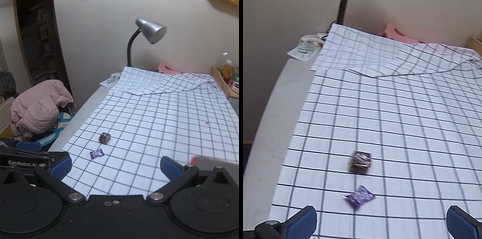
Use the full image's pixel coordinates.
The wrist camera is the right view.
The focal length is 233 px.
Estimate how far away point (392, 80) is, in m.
0.653
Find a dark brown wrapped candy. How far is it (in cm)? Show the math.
Location: (359, 162)
Edges: (357, 174), (362, 152)
Apparent size = √((362 − 357)² + (174 − 152)²) = 23 px
True size ≈ 3.8 cm
Depth = focal length × true size ÷ apparent size = 233 × 3.8 ÷ 23 = 38.5 cm
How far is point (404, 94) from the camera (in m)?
0.610
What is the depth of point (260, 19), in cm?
77.9
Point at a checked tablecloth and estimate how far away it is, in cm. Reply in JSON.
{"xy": [415, 120], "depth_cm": 53.3}
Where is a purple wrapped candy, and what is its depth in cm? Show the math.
Location: (359, 196)
Edges: (349, 204), (369, 190)
Apparent size = √((369 − 349)² + (204 − 190)²) = 24 px
True size ≈ 3.7 cm
Depth = focal length × true size ÷ apparent size = 233 × 3.7 ÷ 24 = 35.9 cm
